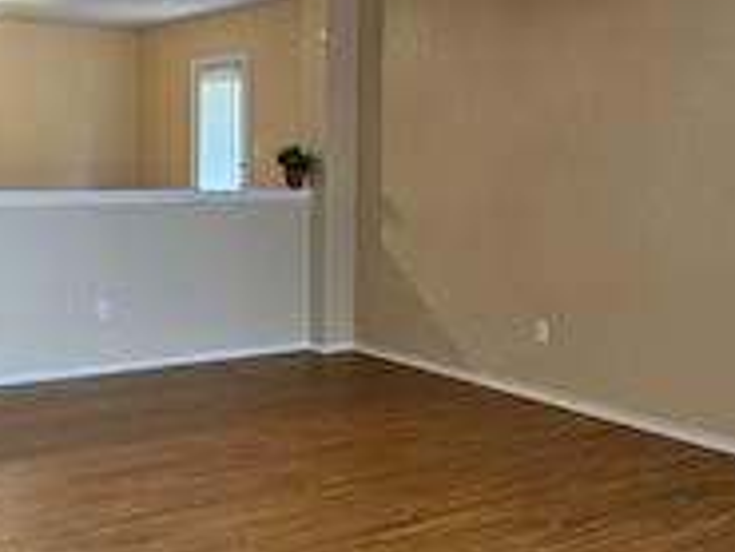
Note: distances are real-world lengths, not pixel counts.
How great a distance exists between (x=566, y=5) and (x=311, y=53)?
68.0 inches

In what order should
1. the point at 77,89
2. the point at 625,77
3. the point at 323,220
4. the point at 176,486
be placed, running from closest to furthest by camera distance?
the point at 176,486 < the point at 625,77 < the point at 323,220 < the point at 77,89

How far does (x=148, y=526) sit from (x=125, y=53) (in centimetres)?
609

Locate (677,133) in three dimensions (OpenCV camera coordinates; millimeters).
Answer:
(1244, -585, 4695)

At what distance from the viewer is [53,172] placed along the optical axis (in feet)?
28.5

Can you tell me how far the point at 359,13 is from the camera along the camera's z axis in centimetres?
637

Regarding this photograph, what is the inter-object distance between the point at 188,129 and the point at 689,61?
14.9 ft

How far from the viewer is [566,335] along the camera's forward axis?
5.27 m

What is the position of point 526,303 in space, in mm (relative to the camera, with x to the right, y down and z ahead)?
(739, 128, 5472)

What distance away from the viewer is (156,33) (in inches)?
340

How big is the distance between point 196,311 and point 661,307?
2533 millimetres

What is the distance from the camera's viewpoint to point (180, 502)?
12.3 ft

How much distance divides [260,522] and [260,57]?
4501 mm

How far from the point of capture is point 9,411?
16.2 feet

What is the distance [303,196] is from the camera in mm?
6450

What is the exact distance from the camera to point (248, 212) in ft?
20.7

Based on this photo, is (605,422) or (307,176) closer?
(605,422)

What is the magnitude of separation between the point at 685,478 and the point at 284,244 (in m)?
2.92

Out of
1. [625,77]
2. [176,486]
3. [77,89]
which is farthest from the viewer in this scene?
[77,89]

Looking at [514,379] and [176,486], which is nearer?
[176,486]

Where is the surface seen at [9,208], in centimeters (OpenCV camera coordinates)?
(-177, -33, 546)

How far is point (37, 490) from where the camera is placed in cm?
382

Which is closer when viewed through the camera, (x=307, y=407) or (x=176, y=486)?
(x=176, y=486)
